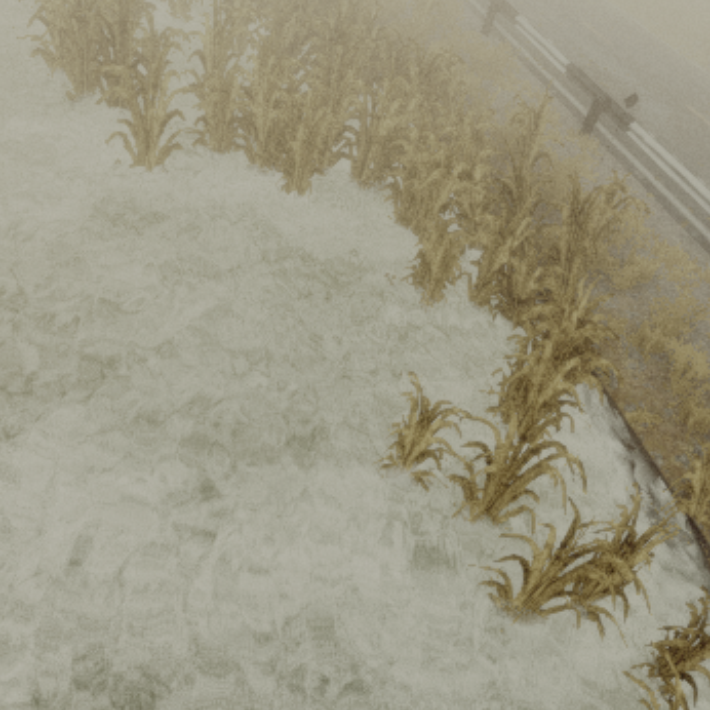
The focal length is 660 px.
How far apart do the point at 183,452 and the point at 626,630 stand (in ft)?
13.7

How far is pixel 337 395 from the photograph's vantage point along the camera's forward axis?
6995 millimetres

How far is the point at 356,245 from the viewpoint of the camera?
28.7 feet

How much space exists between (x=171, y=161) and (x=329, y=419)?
4.65m

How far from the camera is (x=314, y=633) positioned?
5404mm

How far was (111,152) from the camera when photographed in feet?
29.4

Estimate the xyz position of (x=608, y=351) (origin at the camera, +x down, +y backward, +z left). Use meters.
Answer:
(-0.05, -7.68, -3.08)

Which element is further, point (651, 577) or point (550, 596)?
point (651, 577)

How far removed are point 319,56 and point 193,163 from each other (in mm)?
2823

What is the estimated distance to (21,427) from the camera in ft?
19.9

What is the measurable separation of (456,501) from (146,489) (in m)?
2.73

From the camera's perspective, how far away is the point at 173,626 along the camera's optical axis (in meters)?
5.26

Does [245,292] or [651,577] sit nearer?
[651,577]

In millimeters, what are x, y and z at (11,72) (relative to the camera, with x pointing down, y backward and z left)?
(-4120, -9732, 4894)

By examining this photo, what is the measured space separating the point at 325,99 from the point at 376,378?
4307mm

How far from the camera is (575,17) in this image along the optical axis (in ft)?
57.6

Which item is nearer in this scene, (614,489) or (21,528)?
(21,528)

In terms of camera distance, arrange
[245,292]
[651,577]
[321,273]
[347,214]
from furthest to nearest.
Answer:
[347,214]
[321,273]
[245,292]
[651,577]

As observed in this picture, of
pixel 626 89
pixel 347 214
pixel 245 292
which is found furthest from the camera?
pixel 626 89

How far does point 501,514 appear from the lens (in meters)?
6.42

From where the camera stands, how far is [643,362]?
7583 mm

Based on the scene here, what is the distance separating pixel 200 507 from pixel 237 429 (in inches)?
32.6

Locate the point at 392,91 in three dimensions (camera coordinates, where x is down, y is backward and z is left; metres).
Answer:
(-3.52, -8.34, -0.50)
